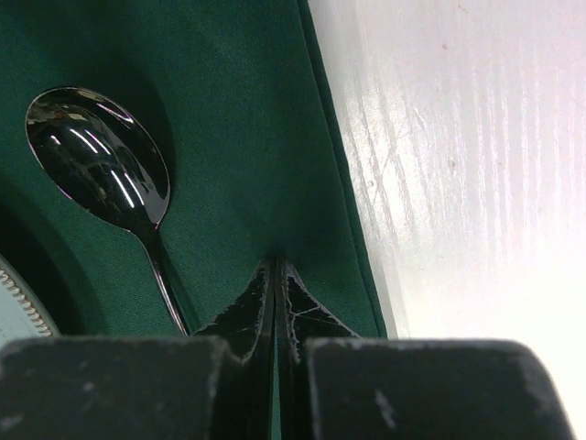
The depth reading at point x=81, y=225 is 14.4 cm.
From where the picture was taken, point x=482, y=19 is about 12.0 cm away.
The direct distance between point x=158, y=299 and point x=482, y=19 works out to 14.7 cm.
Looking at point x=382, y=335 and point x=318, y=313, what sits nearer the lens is point x=318, y=313.
